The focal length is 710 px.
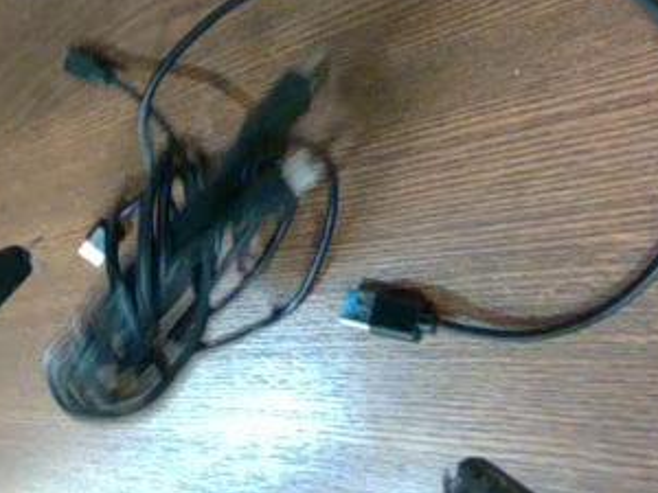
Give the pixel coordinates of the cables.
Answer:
(183, 274)

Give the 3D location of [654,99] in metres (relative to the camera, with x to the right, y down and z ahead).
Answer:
(0.081, -0.037, 0.192)

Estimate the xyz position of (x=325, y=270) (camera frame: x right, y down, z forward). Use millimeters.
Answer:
(-2, 9, 266)

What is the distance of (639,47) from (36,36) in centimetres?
26.9

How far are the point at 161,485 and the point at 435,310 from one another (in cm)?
20.0

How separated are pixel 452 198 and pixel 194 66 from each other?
0.118 meters

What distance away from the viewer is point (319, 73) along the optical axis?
0.246 m

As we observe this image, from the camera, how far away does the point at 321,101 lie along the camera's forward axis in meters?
0.248

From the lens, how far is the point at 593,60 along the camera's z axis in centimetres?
19.7

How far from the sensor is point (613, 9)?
192 mm

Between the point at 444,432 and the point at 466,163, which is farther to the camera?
the point at 444,432

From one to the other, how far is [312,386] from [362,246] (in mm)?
66

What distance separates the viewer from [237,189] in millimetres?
260

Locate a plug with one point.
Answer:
[391, 312]

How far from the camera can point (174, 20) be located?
0.277 metres

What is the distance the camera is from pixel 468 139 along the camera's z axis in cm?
22.2

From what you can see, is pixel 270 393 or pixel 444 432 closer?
pixel 444 432

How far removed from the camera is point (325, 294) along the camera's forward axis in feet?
0.882

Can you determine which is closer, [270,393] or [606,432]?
[606,432]
